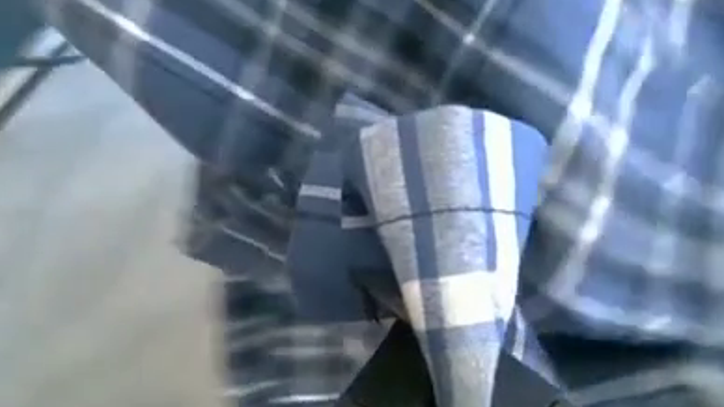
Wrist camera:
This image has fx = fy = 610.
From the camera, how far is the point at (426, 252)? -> Roughly 8.0 centimeters.
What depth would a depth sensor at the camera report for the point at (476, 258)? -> It's roughly 8.0 centimeters from the lens.
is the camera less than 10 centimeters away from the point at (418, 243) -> yes
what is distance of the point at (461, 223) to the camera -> It's 8.0 centimeters away.
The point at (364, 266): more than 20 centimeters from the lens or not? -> no
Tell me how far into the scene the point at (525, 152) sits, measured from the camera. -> 8.6 centimeters from the camera.
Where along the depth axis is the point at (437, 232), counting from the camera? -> The depth is 8.0 centimeters.
